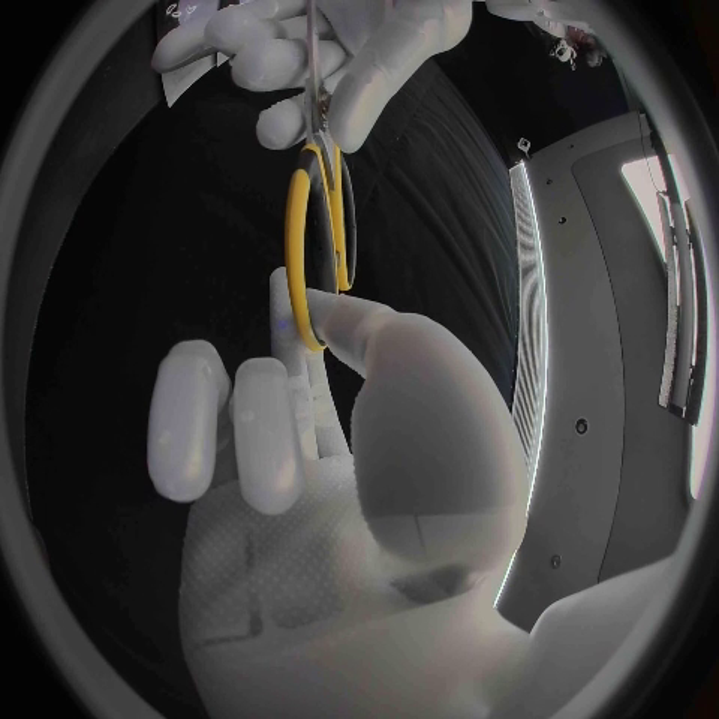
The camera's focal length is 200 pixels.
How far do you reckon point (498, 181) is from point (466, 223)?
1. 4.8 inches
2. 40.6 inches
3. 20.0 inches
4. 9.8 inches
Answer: 2
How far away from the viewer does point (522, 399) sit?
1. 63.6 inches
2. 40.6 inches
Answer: 2
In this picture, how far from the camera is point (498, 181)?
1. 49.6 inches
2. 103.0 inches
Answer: 1
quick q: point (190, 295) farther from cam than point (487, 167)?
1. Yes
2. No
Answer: 2
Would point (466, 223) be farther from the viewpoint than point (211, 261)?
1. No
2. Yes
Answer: 2
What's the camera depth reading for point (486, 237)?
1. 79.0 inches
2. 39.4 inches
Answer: 2
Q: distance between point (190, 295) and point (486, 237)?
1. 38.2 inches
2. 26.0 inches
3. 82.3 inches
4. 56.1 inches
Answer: 4
